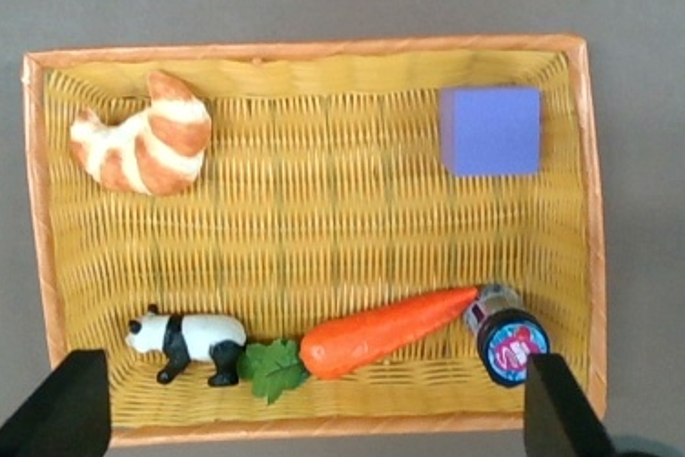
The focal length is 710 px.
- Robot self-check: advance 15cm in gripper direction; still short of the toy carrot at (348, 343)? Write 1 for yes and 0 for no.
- 1
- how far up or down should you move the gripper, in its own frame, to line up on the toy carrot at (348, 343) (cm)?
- 13.2cm down.
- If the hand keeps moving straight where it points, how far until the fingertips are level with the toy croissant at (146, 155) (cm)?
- Approx. 34.1cm.
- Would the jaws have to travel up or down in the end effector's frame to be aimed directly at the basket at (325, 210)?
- Down.
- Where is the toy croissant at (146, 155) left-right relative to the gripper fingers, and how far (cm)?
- 14.3cm to the left.
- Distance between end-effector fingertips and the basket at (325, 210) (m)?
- Approx. 0.393m.
